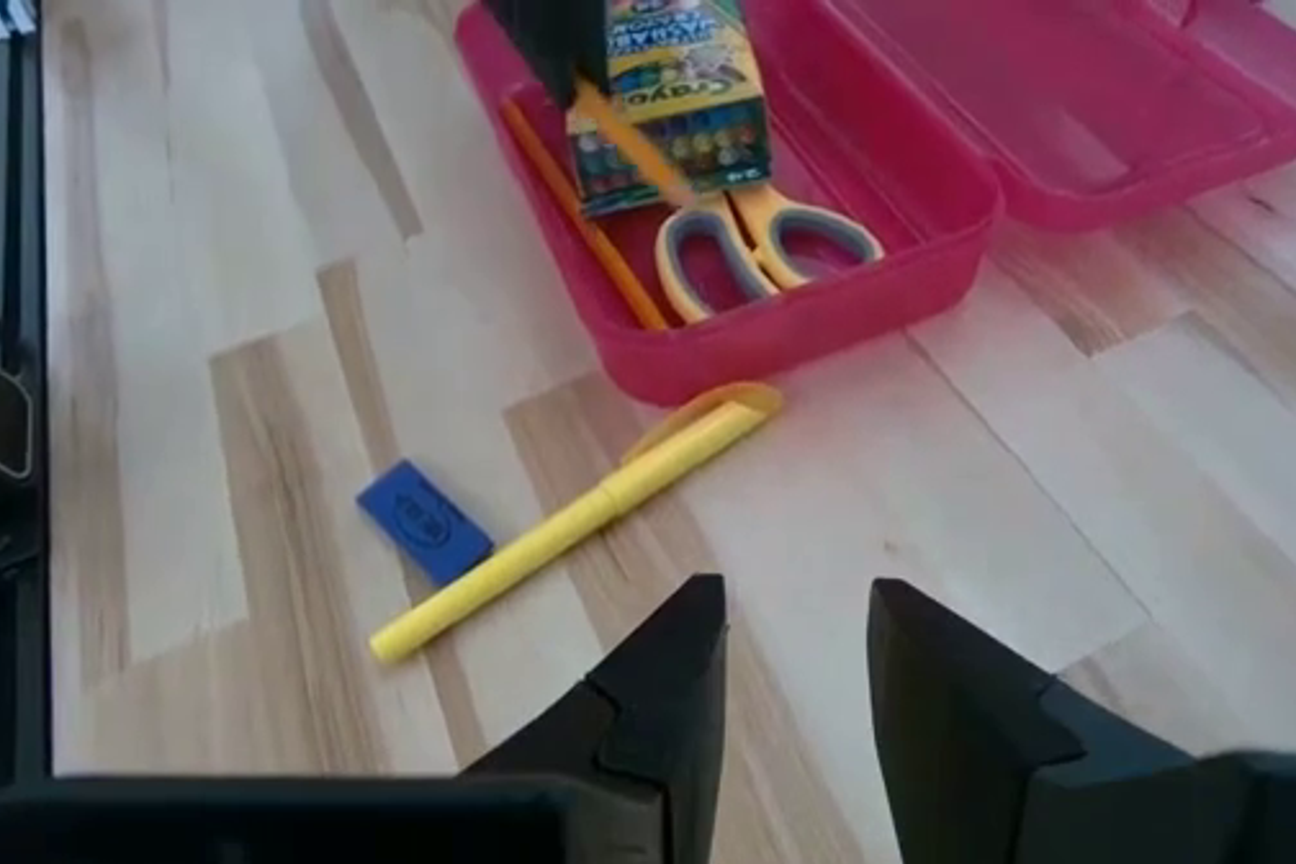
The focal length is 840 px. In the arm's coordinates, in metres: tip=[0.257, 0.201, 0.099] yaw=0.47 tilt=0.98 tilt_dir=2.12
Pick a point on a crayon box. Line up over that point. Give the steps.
Crayon box: at (677, 93)
Going straight down, the gripper lands at: (805, 811)
Error right in the picture ≈ -0.032 m
Error up in the picture ≈ 0.231 m
Picture right, in the arm's axes = (cos(yaw), sin(yaw)) = (cos(0.47), sin(0.47)) = (0.892, 0.453)
Picture up, in the arm's axes = (-sin(yaw), cos(yaw)) = (-0.453, 0.892)
Move = error right * picture right + error up * picture up = -0.032 * (0.892, 0.453) + 0.231 * (-0.453, 0.892) = (-0.133, 0.192) m
New position = tip + move = (0.257, 0.201) + (-0.133, 0.192) = (0.124, 0.393) m
Length of the move = sqrt((-0.133)^2 + 0.192^2) = 0.234 m
Already lined up (within 0.02 m)? 0.234 >= 0.02, so no
